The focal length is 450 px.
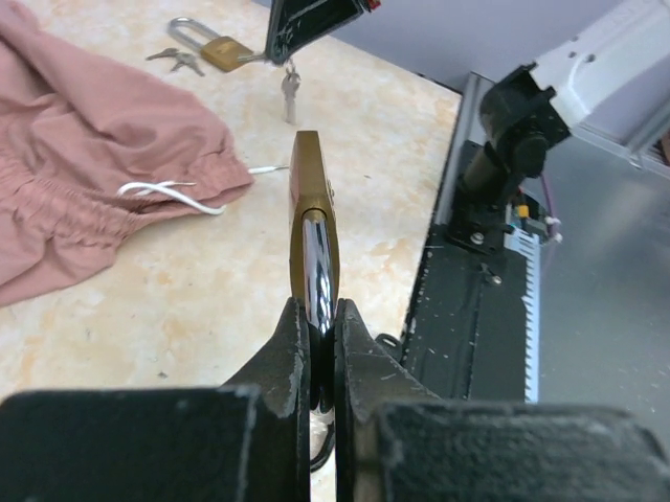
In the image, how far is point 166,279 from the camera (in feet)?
1.240

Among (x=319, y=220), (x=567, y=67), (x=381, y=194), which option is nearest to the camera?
(x=319, y=220)

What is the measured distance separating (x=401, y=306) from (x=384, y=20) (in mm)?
537

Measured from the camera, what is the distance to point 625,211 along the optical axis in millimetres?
643

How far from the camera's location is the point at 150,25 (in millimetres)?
593

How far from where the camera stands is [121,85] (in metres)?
0.425

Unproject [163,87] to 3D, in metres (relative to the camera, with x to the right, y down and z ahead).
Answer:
(-0.166, -0.159, 0.432)

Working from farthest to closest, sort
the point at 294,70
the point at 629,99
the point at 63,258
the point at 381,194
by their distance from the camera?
1. the point at 629,99
2. the point at 294,70
3. the point at 381,194
4. the point at 63,258

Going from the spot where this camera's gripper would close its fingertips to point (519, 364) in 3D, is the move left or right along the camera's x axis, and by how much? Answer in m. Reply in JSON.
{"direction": "right", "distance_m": 0.175}

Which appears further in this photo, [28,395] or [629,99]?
[629,99]

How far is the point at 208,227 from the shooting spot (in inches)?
16.64

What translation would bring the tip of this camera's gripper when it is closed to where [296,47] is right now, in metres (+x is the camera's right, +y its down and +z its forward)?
(-0.027, -0.180, 0.205)

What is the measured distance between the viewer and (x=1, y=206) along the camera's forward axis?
0.329 meters

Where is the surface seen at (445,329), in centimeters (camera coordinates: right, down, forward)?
(10.4, 7.4, 42.8)

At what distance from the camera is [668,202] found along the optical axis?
692 mm

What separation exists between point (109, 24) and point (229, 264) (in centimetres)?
39.6

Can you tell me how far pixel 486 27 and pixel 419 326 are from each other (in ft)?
1.754

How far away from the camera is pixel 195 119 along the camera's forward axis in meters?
0.422

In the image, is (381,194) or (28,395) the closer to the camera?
(28,395)

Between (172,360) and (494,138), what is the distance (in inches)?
14.46

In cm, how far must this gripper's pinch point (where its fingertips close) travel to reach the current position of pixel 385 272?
30.8

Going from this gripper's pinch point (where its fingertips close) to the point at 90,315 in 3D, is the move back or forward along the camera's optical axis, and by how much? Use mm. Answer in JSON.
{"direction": "forward", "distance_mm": 192}

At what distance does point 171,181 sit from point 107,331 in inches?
5.47

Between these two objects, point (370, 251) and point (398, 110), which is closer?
point (370, 251)

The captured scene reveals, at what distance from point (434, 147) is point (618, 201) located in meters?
0.284

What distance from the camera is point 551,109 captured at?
43.0 cm

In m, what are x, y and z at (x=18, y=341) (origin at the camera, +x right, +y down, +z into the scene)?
(-0.226, 0.064, 0.314)
